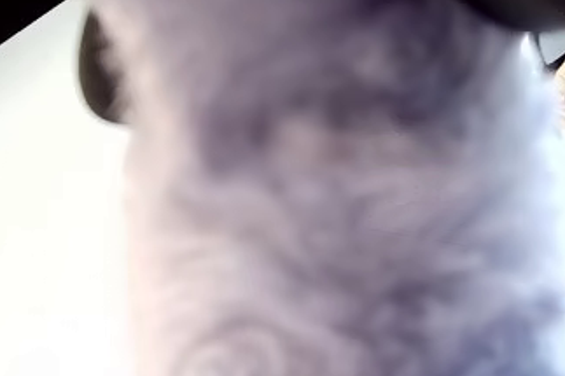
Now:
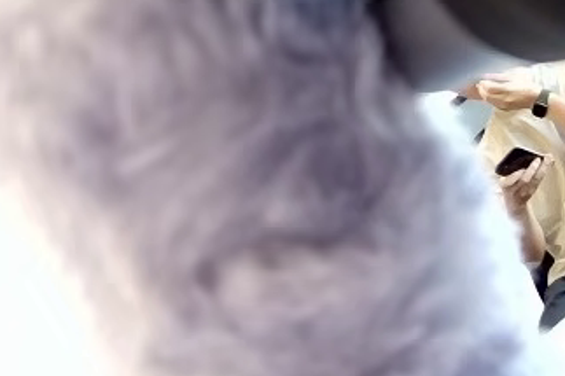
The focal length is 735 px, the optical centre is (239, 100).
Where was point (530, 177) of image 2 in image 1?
out of view
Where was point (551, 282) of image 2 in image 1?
out of view
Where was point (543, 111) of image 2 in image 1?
out of view
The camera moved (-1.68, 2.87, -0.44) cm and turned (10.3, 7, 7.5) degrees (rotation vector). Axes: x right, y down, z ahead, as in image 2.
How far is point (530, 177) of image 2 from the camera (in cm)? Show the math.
In image 1: out of view, so can't triangulate
Depth by eye ≈ 151.1 cm
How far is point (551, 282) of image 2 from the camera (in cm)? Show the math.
In image 1: out of view, so can't triangulate
Depth by eye ≈ 148.4 cm
